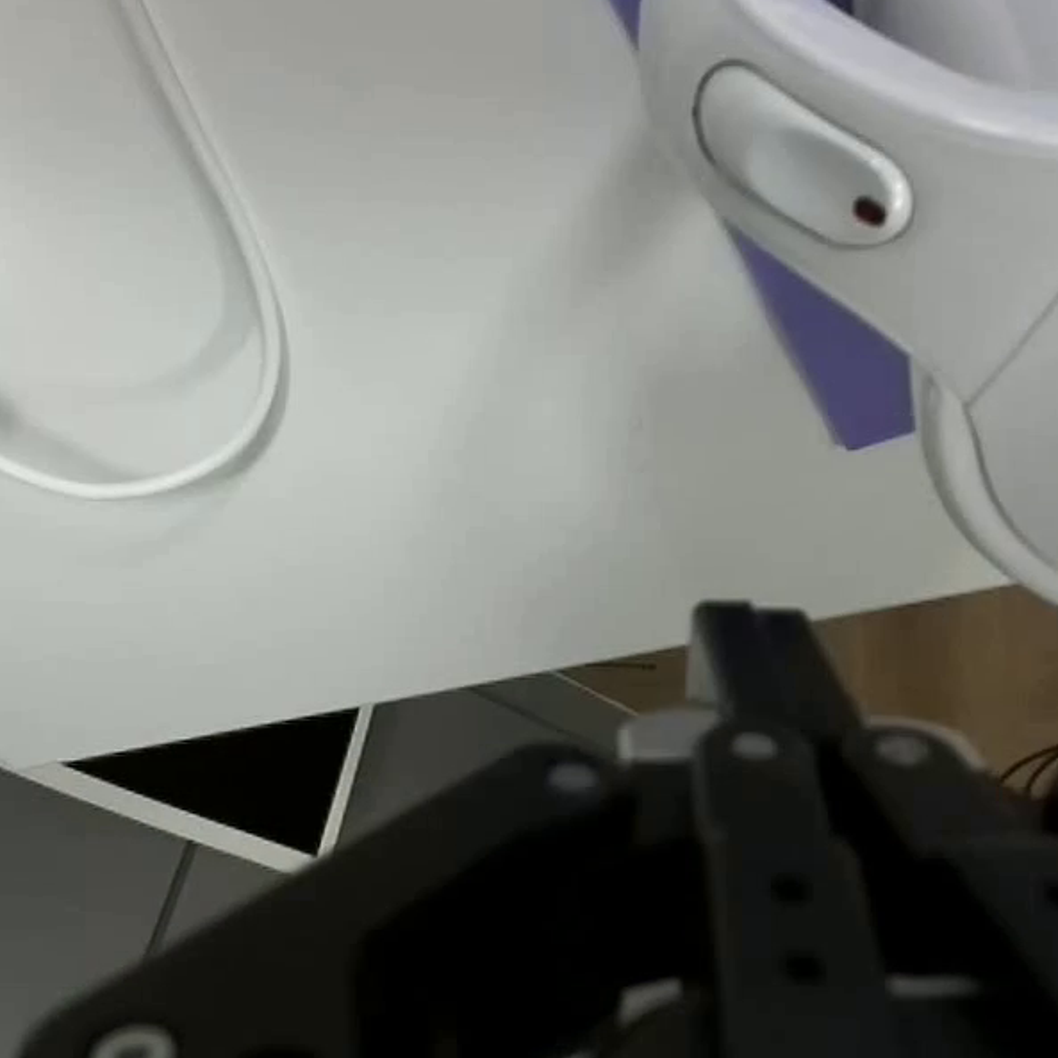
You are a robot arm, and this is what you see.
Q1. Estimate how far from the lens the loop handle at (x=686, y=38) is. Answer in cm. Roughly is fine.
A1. about 21cm

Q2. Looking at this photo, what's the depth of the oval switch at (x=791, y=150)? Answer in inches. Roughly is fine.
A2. about 8in

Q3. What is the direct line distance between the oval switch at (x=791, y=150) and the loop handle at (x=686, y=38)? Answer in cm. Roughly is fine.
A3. about 3cm

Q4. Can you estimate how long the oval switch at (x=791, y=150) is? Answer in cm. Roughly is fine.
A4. about 4cm

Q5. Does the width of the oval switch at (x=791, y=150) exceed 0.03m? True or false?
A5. false

